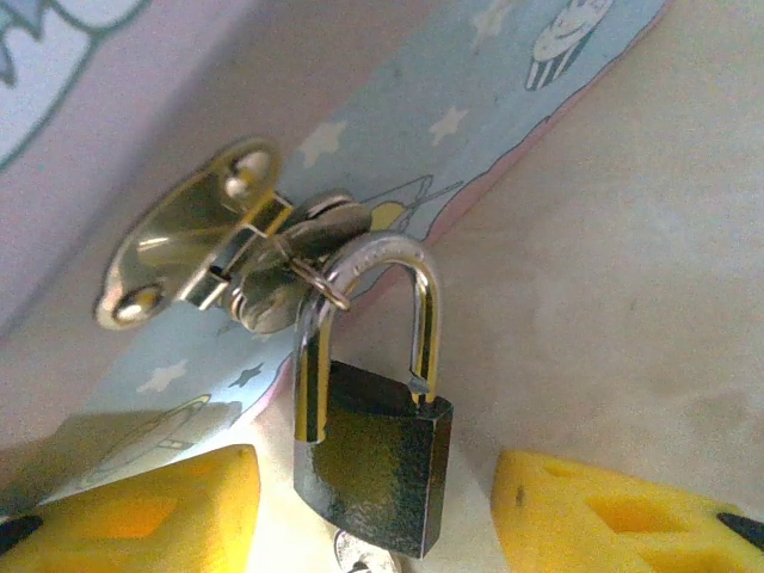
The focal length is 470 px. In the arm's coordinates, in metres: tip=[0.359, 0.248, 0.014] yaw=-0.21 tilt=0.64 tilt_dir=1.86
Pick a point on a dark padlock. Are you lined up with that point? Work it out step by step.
Dark padlock: pixel (376, 460)
Going straight down, the gripper lands at: (385, 468)
Offset right in the image ≈ 0.001 m
Offset up in the image ≈ 0.003 m
Image right, in the arm's axes = (cos(yaw), sin(yaw)) = (cos(-0.21), sin(-0.21)) = (0.978, -0.208)
Image up, in the arm's axes = (-sin(yaw), cos(yaw)) = (0.208, 0.978)
Move = offset right · image right + offset up · image up = 0.001 · (0.978, -0.208) + 0.003 · (0.208, 0.978) = (0.002, 0.003) m
Goal = tip + move = (0.359, 0.248) + (0.002, 0.003) = (0.361, 0.251) m
Distance to move = √(0.002² + 0.003²) = 0.004 m
Lined up (within 0.02 m)? 0.004 < 0.02, so yes
